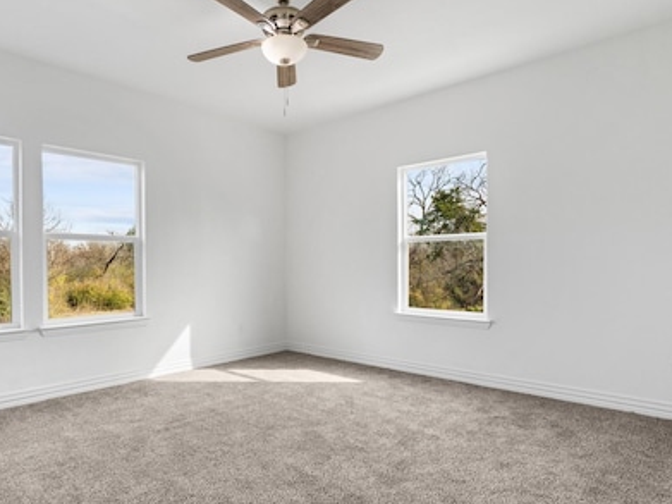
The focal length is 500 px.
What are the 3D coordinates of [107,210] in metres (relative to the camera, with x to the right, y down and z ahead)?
(-2.01, -0.36, 4.25)

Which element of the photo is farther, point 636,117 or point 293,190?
point 293,190

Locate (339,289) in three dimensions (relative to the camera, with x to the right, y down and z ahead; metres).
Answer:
(0.02, 0.41, 5.39)

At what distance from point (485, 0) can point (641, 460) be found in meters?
2.69

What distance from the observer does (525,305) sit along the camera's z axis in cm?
409

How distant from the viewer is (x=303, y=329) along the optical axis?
18.8ft

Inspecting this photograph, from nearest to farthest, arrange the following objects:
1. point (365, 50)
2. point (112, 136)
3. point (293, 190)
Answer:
point (365, 50) < point (112, 136) < point (293, 190)

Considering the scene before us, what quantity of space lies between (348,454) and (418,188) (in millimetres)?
2872

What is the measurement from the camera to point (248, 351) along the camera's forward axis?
5.40 m

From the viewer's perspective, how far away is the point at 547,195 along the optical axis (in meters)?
3.99

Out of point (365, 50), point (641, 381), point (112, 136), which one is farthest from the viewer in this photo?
point (112, 136)

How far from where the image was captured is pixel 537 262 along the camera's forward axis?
13.2 feet

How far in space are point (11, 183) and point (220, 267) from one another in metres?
2.09

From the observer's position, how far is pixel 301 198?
18.8 ft

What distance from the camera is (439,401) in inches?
149

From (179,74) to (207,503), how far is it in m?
3.28

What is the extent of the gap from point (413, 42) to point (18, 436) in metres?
3.65

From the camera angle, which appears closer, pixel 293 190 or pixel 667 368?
pixel 667 368

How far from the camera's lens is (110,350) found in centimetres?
414

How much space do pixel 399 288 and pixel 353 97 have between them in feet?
6.07

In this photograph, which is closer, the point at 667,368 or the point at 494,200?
the point at 667,368

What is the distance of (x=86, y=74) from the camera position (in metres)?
4.00

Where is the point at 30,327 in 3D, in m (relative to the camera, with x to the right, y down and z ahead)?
(-2.33, 0.58, 3.62)
